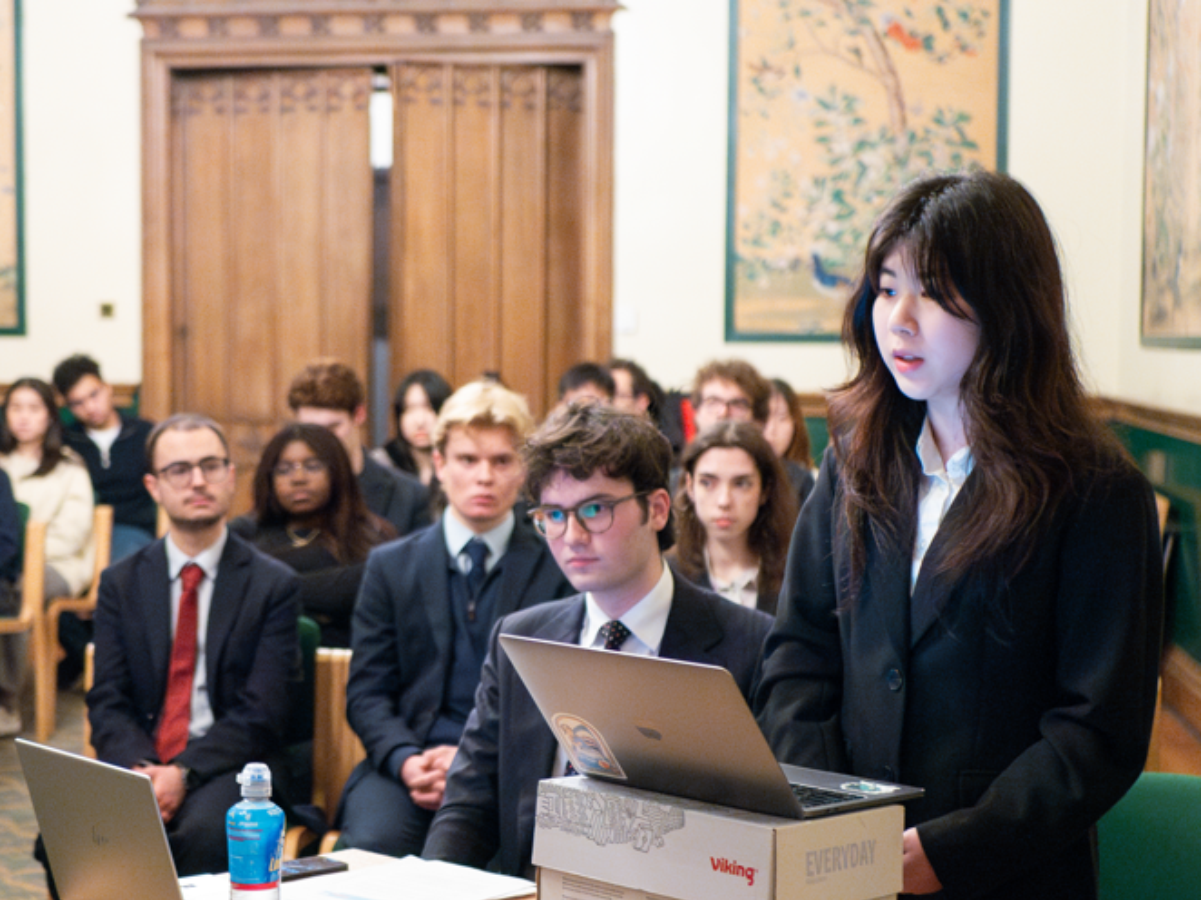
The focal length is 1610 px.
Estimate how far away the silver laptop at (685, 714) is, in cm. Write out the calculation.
Edges: (539, 711), (923, 791)
Real span ≈ 37.1 cm
Span in the image = √((923 − 539)² + (791 − 711)²) = 392 px
Distance from the camera = focal length × real span / span in the image = 1610 × 37.1 / 392 = 152.4 cm
